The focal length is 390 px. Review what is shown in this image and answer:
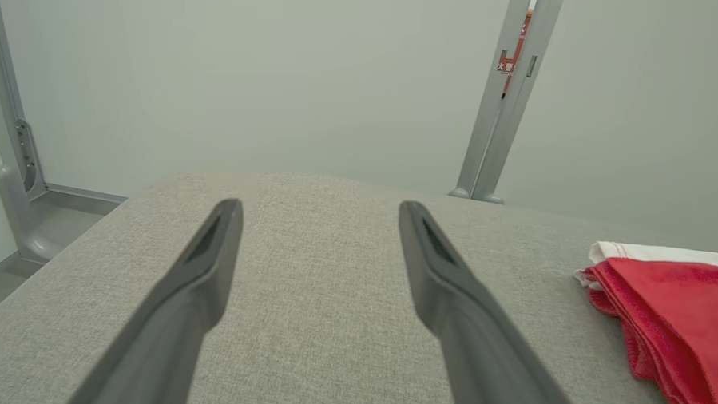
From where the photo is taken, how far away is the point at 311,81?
28.34 inches

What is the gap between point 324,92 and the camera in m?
0.727

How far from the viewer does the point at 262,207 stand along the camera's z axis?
393mm

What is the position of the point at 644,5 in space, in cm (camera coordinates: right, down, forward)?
(43.2, -29.9, 62.4)

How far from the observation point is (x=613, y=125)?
712 mm

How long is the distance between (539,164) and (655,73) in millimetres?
218

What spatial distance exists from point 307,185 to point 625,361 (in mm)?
321

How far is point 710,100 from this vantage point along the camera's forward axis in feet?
2.224

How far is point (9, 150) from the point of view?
23.84 inches

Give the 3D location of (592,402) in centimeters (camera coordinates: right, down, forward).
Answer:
(14.0, 12.1, 25.3)

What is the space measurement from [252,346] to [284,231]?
0.131m

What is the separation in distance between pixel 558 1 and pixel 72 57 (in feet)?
2.994

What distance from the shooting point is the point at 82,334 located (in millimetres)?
238

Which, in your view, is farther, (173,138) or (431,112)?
(173,138)

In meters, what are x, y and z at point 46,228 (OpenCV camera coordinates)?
(-0.753, 0.066, 0.845)

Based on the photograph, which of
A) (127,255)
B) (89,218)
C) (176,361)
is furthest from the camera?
(89,218)

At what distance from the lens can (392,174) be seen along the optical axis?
0.793 metres

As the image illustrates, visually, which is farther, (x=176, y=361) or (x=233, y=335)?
(x=233, y=335)

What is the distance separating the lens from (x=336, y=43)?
685 millimetres

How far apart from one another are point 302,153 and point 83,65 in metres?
0.500

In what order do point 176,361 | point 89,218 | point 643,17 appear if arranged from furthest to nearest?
point 89,218 → point 643,17 → point 176,361

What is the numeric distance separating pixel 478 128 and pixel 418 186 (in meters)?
0.154

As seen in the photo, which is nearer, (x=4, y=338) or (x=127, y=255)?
(x=4, y=338)
